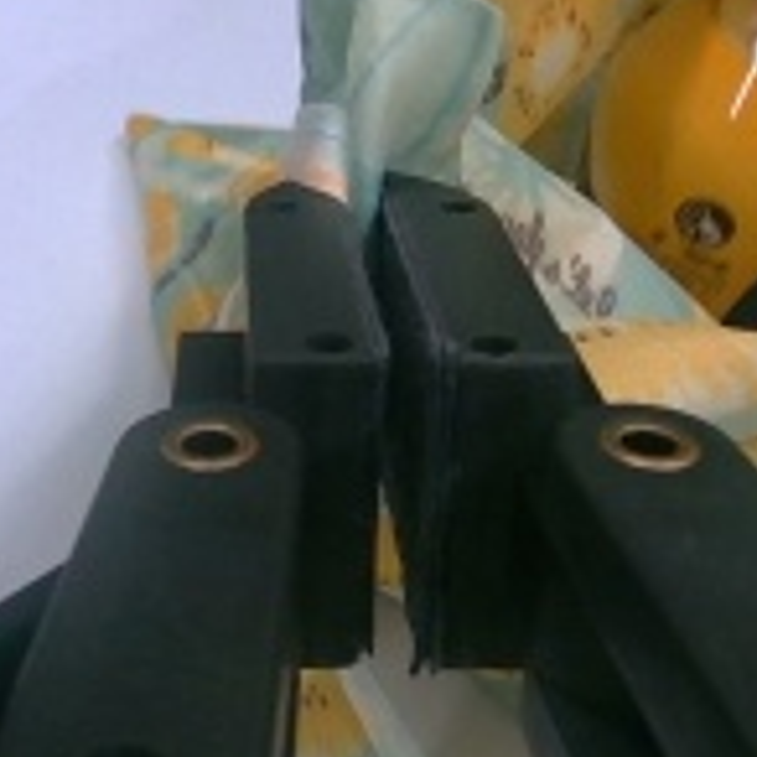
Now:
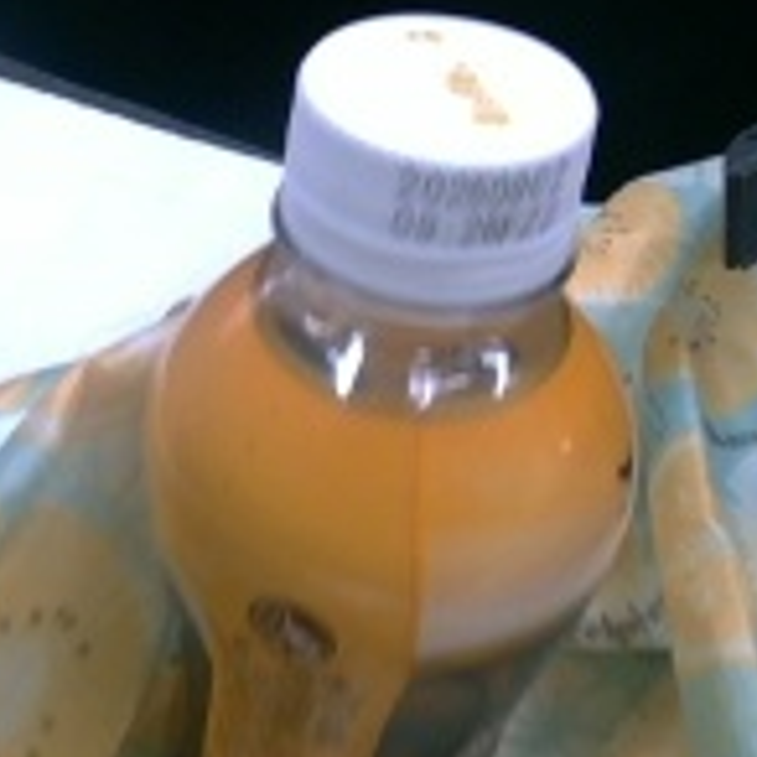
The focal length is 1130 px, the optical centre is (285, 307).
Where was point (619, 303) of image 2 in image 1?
out of view
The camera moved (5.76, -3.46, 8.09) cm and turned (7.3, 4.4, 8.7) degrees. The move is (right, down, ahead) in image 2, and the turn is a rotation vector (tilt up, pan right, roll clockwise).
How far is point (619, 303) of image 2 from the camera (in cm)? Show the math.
Match in image 1: out of view, so can't triangulate
Depth ~ 21.7 cm
